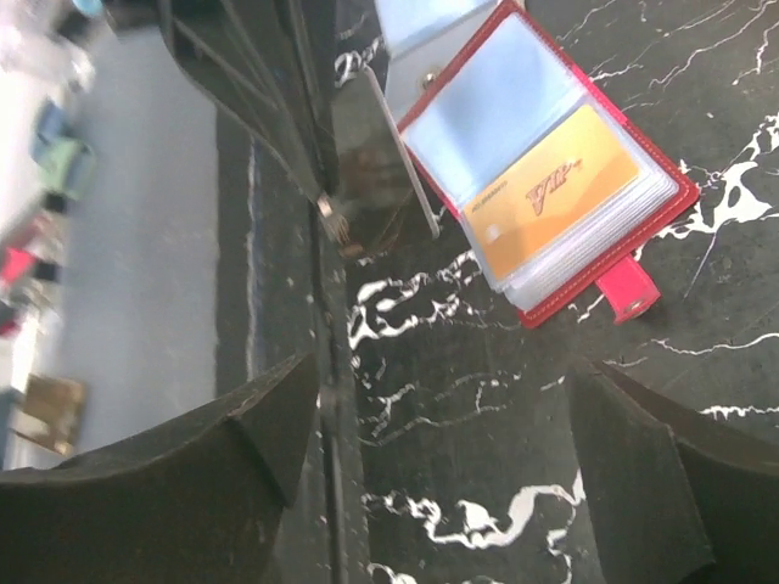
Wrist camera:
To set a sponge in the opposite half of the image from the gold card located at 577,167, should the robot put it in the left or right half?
left

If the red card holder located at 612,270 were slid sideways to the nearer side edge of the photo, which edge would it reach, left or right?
right

